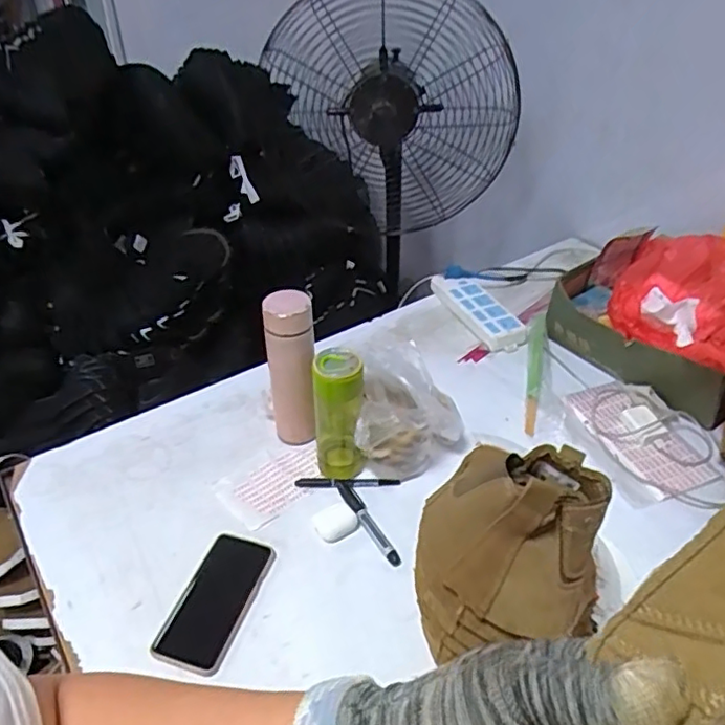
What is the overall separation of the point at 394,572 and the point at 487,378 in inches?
17.52

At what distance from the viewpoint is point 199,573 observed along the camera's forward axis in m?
0.774

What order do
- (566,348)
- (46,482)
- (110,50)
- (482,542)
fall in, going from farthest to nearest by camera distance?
(110,50)
(566,348)
(46,482)
(482,542)

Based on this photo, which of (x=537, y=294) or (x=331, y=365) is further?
(x=537, y=294)

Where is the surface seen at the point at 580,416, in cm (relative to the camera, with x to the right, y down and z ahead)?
(33.8, 8.4, 97.9)

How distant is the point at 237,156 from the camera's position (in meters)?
1.849

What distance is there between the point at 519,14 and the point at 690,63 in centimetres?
37.1

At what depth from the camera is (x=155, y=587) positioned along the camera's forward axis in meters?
0.763

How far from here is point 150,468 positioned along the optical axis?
2.989 ft

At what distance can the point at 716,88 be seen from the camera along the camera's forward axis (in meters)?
1.318

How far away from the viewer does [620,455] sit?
944 mm

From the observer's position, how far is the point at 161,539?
0.818m

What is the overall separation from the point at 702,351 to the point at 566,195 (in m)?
0.734

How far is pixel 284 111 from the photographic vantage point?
6.094 ft

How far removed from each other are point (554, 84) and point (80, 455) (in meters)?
1.182

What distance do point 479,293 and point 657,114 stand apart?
58.3 cm

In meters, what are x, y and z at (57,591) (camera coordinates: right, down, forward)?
(-0.368, 0.276, 0.760)

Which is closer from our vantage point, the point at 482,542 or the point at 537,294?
the point at 482,542

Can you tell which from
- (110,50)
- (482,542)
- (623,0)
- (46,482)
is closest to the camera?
(482,542)

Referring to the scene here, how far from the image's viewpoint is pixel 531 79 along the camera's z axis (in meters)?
1.355

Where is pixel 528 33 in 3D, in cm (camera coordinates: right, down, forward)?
(34.6, -68.7, 131.7)

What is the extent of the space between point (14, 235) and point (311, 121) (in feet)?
2.838
